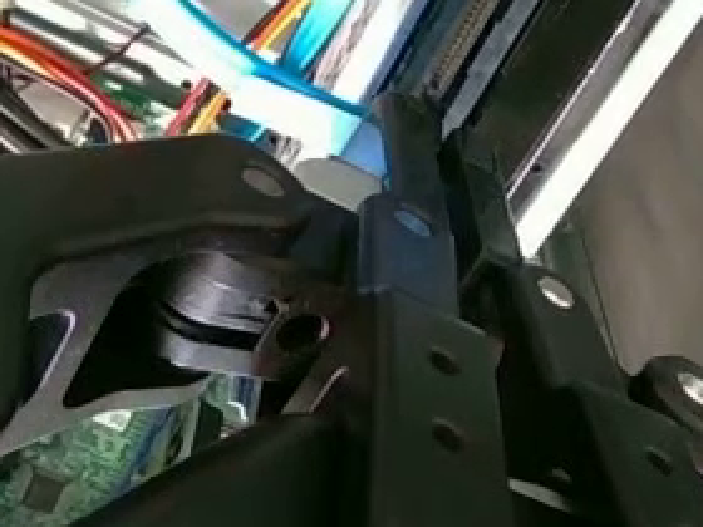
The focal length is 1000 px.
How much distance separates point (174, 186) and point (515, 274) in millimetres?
45

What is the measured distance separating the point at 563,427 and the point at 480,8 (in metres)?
0.08

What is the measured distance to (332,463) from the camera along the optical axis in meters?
0.09

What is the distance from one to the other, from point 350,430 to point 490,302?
42 millimetres

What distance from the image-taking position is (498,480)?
0.273 ft

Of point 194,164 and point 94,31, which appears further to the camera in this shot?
point 94,31

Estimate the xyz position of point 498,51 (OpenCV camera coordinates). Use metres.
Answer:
(0.023, -0.034, 0.157)

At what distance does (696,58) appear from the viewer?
0.929 feet

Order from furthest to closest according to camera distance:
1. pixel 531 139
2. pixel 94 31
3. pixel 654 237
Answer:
pixel 94 31 > pixel 654 237 > pixel 531 139

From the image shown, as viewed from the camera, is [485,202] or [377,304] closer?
[377,304]

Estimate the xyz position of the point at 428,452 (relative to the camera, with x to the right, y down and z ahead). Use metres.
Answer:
(0.006, 0.016, 0.083)

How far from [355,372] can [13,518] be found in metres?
0.37

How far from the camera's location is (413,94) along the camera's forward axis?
0.16m

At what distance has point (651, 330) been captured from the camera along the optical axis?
0.25 meters

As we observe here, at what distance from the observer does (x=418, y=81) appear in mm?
164

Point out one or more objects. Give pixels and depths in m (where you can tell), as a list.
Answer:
- flat blue cable (189, 11)
- disk (490, 11): 0.154 m

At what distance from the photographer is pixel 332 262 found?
0.383 feet

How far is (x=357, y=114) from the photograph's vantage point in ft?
0.50
